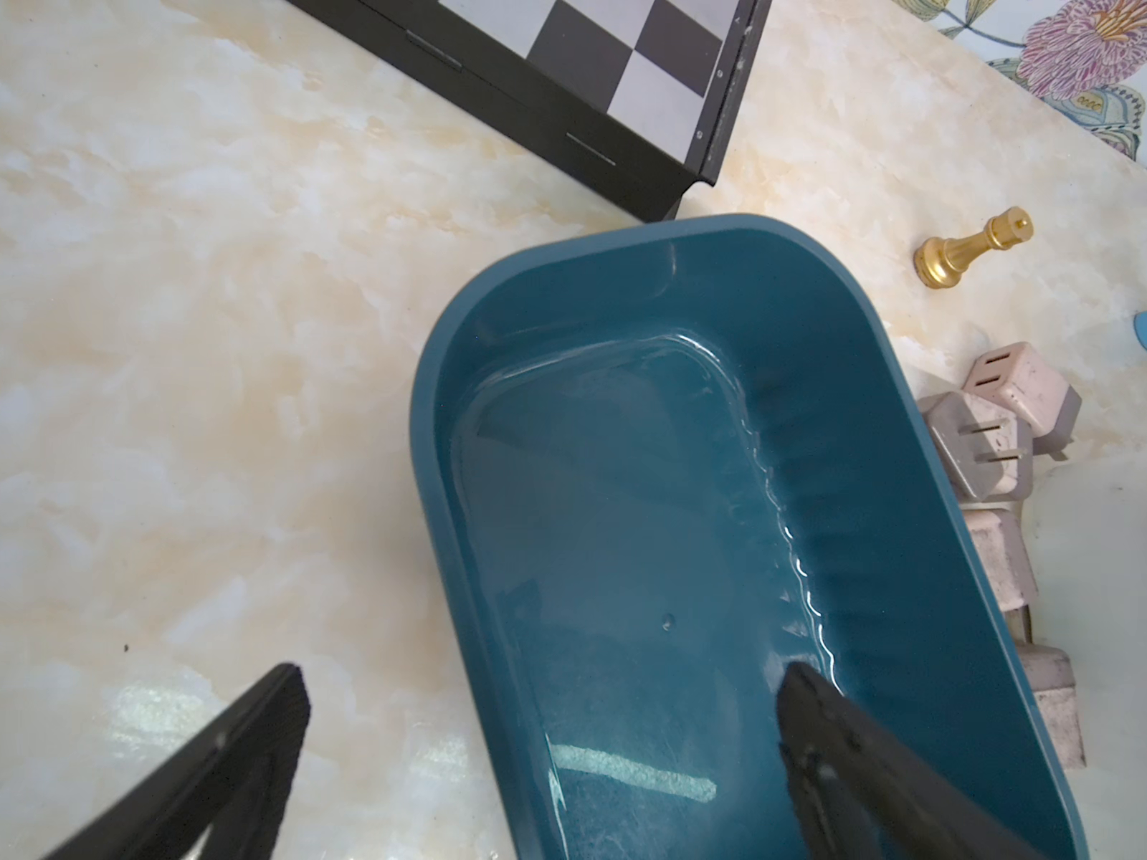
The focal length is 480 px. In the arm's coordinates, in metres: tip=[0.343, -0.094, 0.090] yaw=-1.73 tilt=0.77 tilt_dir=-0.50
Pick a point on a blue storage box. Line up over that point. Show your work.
Blue storage box: at (687, 494)
Where the gripper would land: (478, 633)
Gap right in the picture: about 0.084 m
Gap up in the picture: about 0.046 m
Picture right, in the arm's axes = (cos(yaw), sin(yaw)) = (cos(-1.73), sin(-1.73)) = (-0.159, -0.987)
Picture up, in the arm's axes = (-sin(yaw), cos(yaw)) = (0.987, -0.159)
Move = gap right * picture right + gap up * picture up = 0.084 * (-0.159, -0.987) + 0.046 * (0.987, -0.159) = (0.032, -0.090) m
New position = tip + move = (0.343, -0.094) + (0.032, -0.090) = (0.375, -0.184) m
Distance to move = sqrt(0.032^2 + (-0.090)^2) = 0.096 m
Lined up already (within 0.02 m)? 0.096 >= 0.02, so no
